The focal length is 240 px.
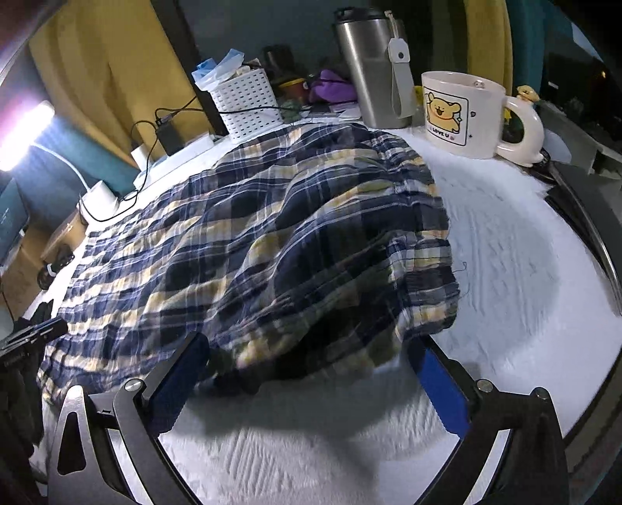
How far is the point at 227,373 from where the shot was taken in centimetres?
10.0

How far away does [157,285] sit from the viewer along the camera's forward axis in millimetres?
139

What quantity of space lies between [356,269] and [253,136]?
360 mm

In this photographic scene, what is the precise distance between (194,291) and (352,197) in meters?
0.105

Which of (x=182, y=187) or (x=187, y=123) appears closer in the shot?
(x=182, y=187)

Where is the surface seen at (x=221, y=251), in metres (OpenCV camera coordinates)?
(-0.054, -0.008, 0.142)

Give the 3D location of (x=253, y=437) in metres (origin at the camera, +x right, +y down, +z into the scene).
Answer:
(-0.028, 0.090, 0.097)

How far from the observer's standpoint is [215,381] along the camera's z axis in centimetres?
10.3

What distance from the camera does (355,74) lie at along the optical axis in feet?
0.712

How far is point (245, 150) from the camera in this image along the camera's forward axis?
203 millimetres

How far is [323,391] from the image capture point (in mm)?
108

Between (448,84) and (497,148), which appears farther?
(497,148)

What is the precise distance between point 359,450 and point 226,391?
0.242ft

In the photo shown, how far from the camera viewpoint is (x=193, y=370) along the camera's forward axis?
0.295 feet

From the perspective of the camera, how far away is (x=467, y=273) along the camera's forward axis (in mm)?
122

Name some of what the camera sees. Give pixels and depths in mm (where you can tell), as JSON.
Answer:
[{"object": "steel tumbler", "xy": [371, 66], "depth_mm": 195}, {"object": "pants", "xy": [249, 241]}, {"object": "white textured table cover", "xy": [505, 249], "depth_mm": 122}, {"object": "bear mug", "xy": [463, 113], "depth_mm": 156}]

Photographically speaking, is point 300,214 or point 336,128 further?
point 336,128

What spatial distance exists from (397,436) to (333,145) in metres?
0.185
